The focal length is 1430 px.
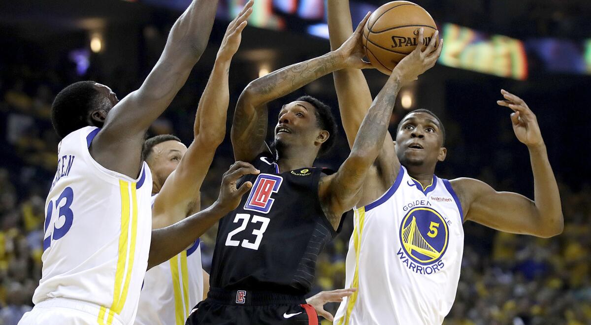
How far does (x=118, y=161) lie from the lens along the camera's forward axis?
6215 millimetres

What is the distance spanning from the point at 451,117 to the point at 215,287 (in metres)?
32.2

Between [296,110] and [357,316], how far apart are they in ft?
4.19

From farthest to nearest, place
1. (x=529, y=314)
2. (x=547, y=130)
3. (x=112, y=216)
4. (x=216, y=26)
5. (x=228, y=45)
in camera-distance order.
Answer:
(x=547, y=130) > (x=216, y=26) > (x=529, y=314) > (x=228, y=45) > (x=112, y=216)

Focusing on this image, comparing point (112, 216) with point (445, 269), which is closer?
point (112, 216)

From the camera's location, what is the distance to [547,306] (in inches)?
1013

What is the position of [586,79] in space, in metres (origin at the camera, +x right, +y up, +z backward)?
(7.74, 2.22, -38.09)

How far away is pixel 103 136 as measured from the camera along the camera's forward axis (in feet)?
20.4

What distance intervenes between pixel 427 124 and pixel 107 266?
405 cm

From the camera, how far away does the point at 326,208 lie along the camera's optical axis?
25.0 ft

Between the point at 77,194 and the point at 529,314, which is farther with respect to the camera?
the point at 529,314

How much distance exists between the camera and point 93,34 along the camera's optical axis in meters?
32.2

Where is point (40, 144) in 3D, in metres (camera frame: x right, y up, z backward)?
(-4.49, 0.32, -25.19)

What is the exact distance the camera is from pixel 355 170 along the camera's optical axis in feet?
23.7

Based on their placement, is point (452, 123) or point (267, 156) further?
point (452, 123)

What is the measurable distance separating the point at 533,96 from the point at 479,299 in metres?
14.3

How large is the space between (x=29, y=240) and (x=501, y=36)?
728 inches

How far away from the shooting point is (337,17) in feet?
28.9

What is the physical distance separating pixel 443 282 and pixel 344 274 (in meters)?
14.7

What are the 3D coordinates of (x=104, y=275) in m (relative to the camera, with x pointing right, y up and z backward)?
(-0.81, -0.48, -6.05)

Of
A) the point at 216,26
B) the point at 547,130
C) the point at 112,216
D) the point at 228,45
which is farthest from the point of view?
the point at 547,130

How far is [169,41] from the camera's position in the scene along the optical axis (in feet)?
22.9

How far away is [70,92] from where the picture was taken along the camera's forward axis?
21.8ft
